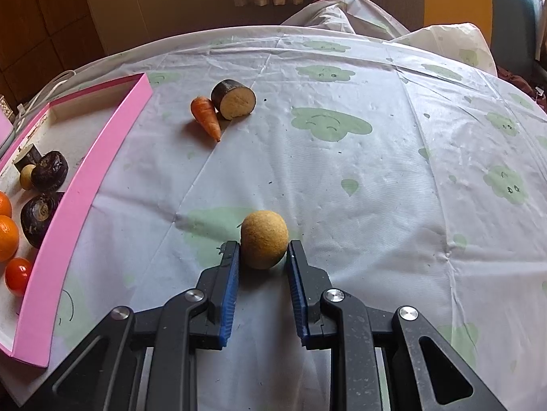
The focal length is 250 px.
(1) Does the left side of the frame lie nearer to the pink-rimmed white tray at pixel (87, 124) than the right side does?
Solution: yes
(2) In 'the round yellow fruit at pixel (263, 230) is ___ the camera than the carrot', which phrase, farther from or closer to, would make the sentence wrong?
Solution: farther from
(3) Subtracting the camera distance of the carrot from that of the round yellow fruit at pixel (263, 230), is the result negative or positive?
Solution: negative
